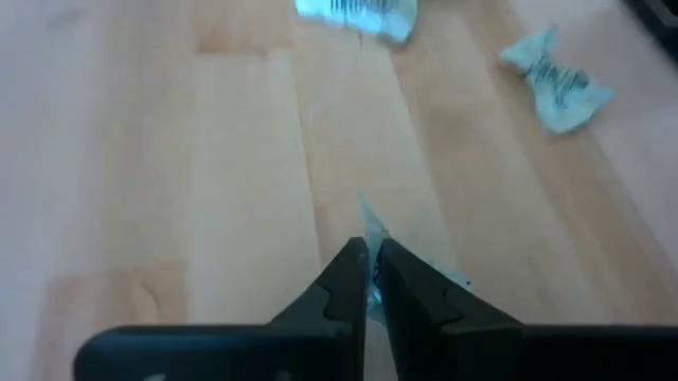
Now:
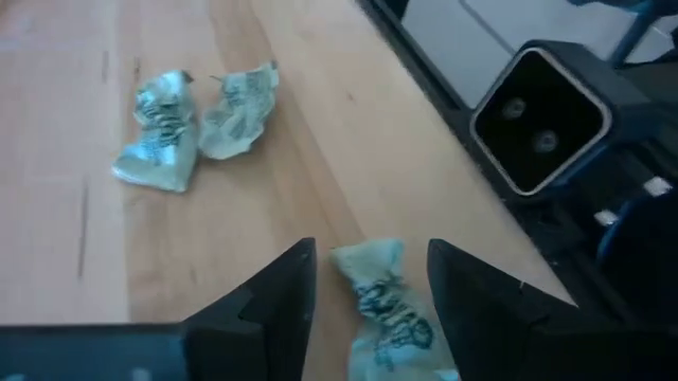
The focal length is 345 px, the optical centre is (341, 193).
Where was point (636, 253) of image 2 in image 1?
out of view
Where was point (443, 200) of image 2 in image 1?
[598, 28]
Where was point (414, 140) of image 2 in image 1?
out of view
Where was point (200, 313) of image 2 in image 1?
on the gripper
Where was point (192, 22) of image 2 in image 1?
out of view
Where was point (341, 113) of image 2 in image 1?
out of view
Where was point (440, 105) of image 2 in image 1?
out of view
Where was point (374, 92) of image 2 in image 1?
out of view
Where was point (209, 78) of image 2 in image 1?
out of view
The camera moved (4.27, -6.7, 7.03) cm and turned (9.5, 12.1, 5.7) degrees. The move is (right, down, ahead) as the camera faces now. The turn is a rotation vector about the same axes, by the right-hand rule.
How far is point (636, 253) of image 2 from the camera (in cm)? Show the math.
In image 1: out of view, so can't triangulate
Depth by eye ≈ 12.6 cm
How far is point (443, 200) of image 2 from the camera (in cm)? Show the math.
In image 1: (598, 28)
Lens distortion: small
Without the rotation = (598, 28) rotated by (-9.5, -12.1, -5.7) degrees = (476, 91)
Parallax in y = 91 - 200 = -109 px
Pixels from centre = 91 - 193 = -102 px
Depth = (focal length · move down - pixels from centre · move ahead) / parallax = (345 · (-6.7) - (-102) · 7.03) / (-109) = (-2311.5 - (-717.06)) / (-109) = -1594.44 / (-109) = 14.6 cm
